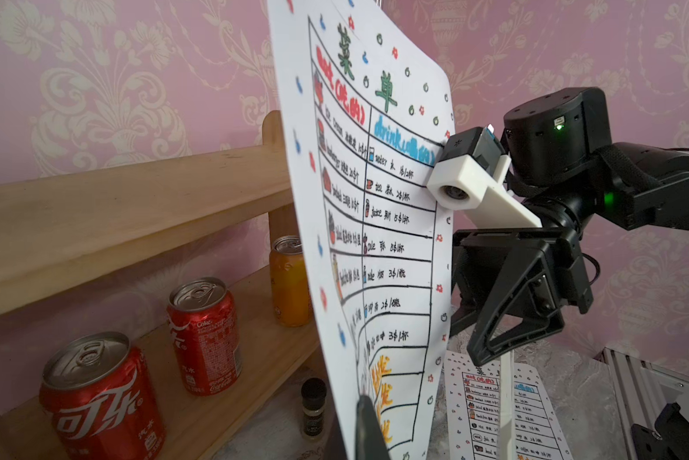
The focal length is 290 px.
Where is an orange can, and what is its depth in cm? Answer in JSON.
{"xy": [287, 270], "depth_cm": 38.8}
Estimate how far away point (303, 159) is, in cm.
6.9
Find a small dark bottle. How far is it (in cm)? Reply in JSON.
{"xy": [313, 406], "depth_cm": 47.2}
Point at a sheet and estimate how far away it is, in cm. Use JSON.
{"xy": [363, 91], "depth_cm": 14.2}
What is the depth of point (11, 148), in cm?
30.0
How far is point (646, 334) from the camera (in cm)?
69.5
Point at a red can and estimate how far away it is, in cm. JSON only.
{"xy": [95, 393], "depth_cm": 21.3}
